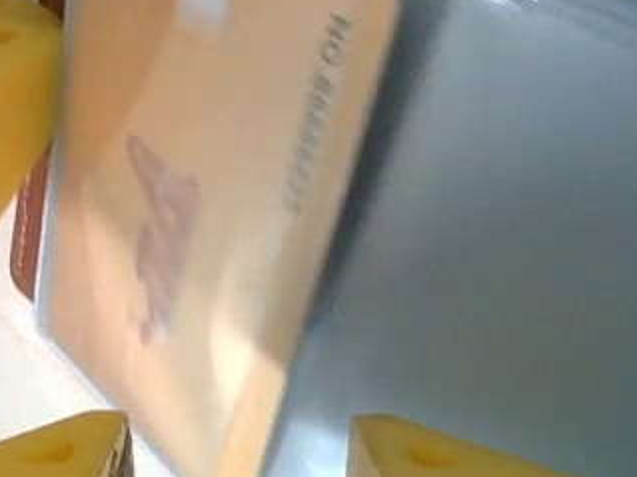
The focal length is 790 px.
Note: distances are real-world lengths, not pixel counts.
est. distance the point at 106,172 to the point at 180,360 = 3.1 cm
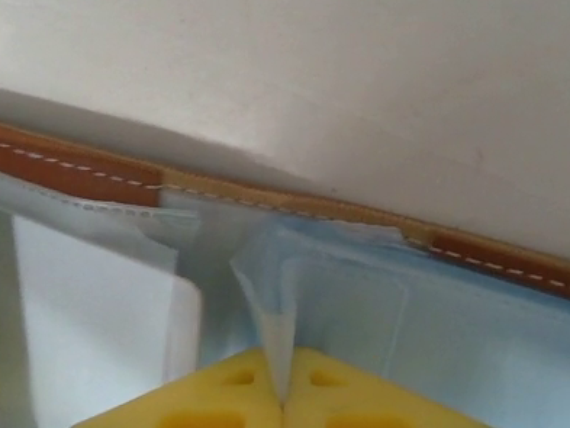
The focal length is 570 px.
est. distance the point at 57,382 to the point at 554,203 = 9.4 cm
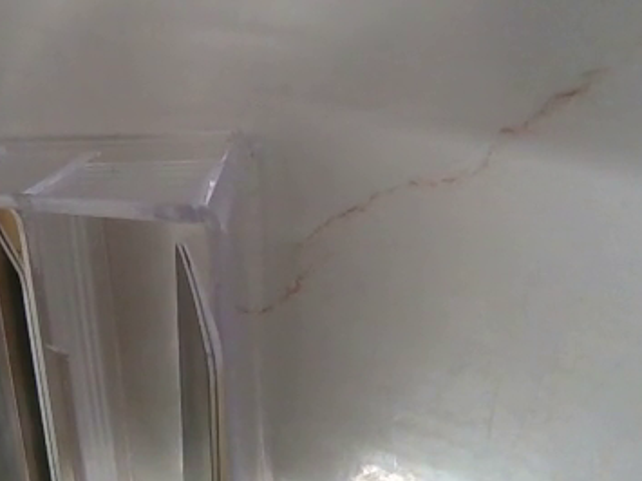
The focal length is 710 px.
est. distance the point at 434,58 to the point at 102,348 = 9.6 cm
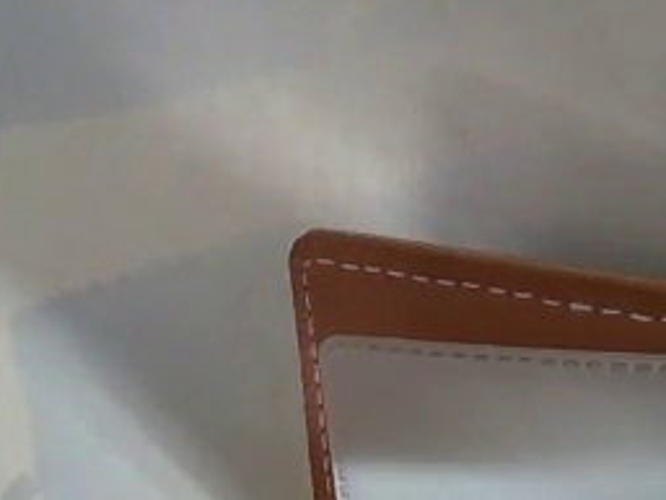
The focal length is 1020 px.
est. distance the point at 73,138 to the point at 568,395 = 14.4 cm
